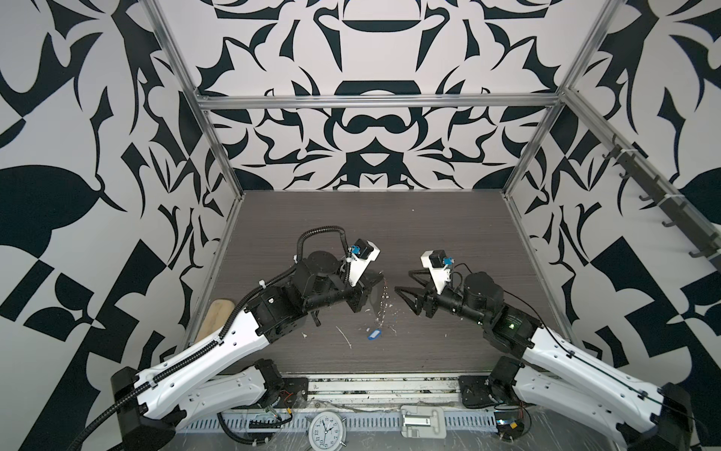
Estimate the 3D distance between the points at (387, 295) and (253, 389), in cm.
35.1
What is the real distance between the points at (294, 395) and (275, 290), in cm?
40.4
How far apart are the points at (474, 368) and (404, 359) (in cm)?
19.5
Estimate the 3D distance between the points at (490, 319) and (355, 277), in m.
0.275
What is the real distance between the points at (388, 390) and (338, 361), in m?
0.156
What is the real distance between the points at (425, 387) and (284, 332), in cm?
47.8
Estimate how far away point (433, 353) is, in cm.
82.2
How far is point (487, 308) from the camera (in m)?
0.553
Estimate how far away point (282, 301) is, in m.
0.497
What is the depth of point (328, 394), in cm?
76.2
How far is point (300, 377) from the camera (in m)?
0.769
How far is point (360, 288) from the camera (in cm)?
56.5
